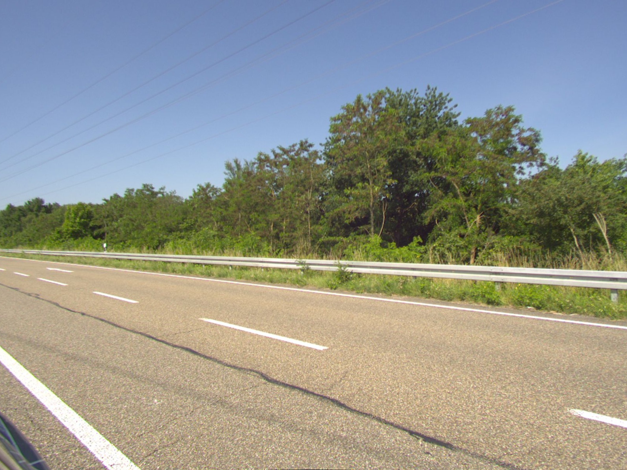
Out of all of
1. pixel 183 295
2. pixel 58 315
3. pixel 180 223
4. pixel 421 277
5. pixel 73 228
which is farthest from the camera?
pixel 73 228

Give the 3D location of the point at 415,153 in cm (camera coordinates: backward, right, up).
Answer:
(-2352, 618, 477)

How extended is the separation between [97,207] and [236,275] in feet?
137

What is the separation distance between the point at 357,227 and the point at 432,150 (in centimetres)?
958

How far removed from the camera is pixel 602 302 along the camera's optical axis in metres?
6.94

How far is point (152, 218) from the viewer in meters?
41.2

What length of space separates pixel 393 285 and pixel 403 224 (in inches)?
747

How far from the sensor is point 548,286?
7714 millimetres

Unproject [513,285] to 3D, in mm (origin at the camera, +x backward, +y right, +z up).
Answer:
(-8521, 4364, -1067)

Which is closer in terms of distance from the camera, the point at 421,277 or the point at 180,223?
the point at 421,277

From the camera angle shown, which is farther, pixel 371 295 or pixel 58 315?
pixel 371 295

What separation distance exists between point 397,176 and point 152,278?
1405cm

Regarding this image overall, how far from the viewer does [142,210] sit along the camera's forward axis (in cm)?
4324

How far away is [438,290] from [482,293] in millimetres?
968

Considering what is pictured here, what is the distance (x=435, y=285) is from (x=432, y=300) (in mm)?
460

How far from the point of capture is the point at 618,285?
6834 mm

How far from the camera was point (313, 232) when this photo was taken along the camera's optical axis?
26215 mm

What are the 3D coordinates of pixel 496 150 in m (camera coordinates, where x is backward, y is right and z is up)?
(-21.68, 10.20, 4.55)

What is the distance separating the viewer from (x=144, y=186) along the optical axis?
42508mm

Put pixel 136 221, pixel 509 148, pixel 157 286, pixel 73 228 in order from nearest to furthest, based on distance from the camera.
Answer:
pixel 157 286
pixel 509 148
pixel 136 221
pixel 73 228

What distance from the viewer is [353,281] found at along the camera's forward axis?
10.7 metres

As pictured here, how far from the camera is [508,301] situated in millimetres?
7852
